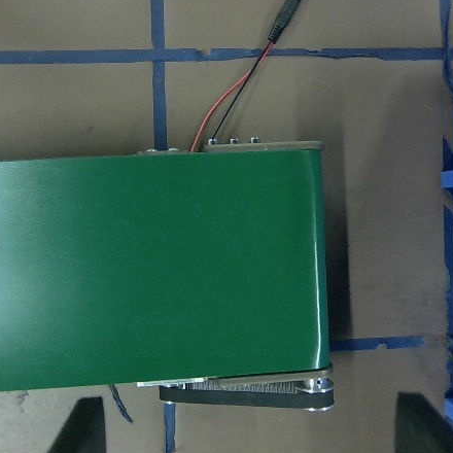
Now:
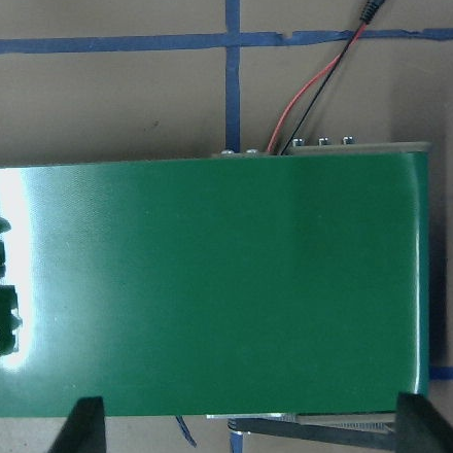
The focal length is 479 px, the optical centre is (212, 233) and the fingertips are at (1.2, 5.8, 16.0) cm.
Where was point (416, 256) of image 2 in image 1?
[314, 240]
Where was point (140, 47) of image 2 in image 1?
[75, 60]
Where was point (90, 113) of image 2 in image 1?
[26, 119]
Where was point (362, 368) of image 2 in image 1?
[272, 337]
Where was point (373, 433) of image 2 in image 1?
[284, 393]
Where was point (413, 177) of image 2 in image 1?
[309, 171]
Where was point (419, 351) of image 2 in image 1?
[320, 323]
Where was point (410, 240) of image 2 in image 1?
[308, 226]
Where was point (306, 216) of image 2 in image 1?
[219, 205]
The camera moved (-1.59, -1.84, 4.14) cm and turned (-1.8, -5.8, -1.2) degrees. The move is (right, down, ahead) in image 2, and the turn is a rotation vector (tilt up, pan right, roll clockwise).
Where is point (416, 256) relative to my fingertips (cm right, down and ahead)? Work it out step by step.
In image 1: (314, 240)
Lens distortion: small
With the camera's turn undone = (314, 240) rotated by (1.8, 5.8, 1.2) degrees = (366, 228)
Disparity in x = 366 − 416 = -50 px
Pixels from centre = 366 − 212 = 154 px
Depth = (focal length × move right − pixels from centre × move ahead) / disparity = (479 × (-1.59) − 154 × 4.14) / (-50) = (-761.61 − 637.56) / (-50) = -1399.17 / (-50) = 28.0 cm
Right of the camera = (x − centre x) × depth / focal length = (416 − 212) × 28.0 / 479 = 11.9 cm
Down from the camera = (y − centre y) × depth / focal length = (256 − 233) × 28.0 / 479 = 1.3 cm
Offset = (right, down, depth) − fingertips = (11.9, 1.3, 28.0) − (1.2, 5.8, 16.0) = (10.7, -4.5, 12.0) cm
Between the fingers? no
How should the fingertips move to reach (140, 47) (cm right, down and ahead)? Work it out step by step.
In image 1: (75, 60)
Lens distortion: small, but the point shifts too little to triangulate reliably
Depth by eye ≈ 33.8 cm
Right of the camera = (x − centre x) × depth / focal length = (140 − 212) × 33.8 / 479 = -5.1 cm
Down from the camera = (y − centre y) × depth / focal length = (47 − 233) × 33.8 / 479 = -13.1 cm
Offset = (right, down, depth) − fingertips = (-5.1, -13.1, 33.8) − (1.2, 5.8, 16.0) = (-6.3, -18.9, 17.8) cm
Between the fingers? no
